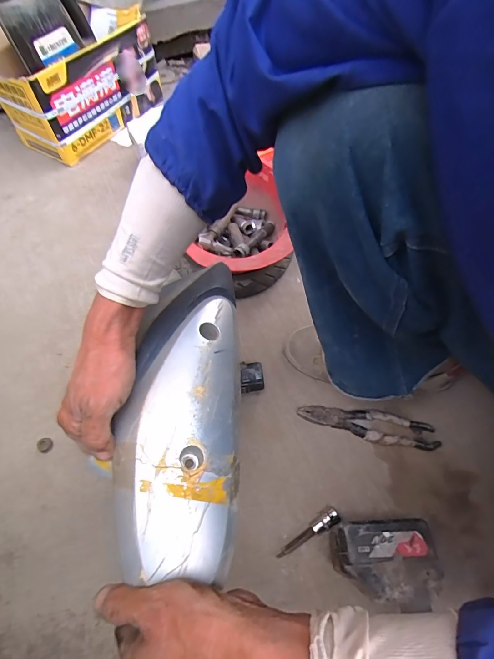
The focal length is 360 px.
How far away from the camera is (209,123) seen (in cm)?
27.6

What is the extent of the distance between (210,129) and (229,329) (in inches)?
8.25

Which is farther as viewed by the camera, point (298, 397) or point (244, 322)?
point (244, 322)

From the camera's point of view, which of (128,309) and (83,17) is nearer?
(128,309)

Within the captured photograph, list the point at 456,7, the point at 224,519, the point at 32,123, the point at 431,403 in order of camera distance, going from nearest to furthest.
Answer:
the point at 456,7, the point at 224,519, the point at 431,403, the point at 32,123

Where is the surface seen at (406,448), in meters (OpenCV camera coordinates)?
(0.242, 0.179, 0.537)

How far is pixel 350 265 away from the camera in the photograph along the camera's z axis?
294 mm

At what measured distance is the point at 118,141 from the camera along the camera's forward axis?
1.048m

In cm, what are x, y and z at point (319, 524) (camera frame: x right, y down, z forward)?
(9.7, 26.2, 47.6)

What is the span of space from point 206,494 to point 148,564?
67 millimetres

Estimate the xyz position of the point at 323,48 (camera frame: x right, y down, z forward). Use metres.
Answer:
(0.041, -0.152, 0.191)

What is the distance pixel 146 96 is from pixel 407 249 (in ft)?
3.809

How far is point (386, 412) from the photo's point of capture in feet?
1.840

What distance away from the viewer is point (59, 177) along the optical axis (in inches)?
36.96

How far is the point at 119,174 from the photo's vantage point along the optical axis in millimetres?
932

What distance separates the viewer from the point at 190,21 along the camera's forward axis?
1.226m

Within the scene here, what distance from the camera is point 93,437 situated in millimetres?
307

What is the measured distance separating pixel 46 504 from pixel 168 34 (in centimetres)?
143.3

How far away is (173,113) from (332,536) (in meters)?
0.496

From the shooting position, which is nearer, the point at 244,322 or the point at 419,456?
the point at 419,456

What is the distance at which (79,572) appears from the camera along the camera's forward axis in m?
0.473

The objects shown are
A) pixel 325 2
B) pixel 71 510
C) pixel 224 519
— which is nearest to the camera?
pixel 325 2

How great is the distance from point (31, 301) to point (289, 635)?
72.4cm
